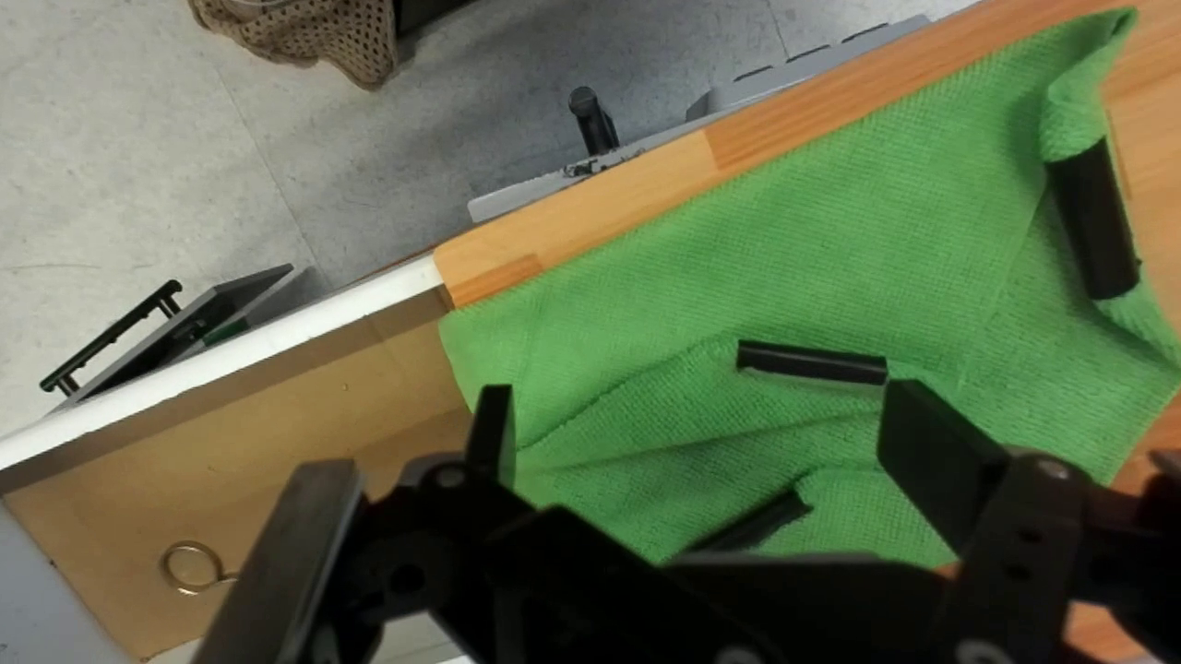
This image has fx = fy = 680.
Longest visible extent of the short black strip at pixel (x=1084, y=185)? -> 4.1 cm
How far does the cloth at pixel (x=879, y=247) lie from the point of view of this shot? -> 21.7 cm
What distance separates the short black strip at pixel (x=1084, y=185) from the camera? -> 18.4 cm
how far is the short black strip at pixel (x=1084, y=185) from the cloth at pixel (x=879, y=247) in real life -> 5.4 cm
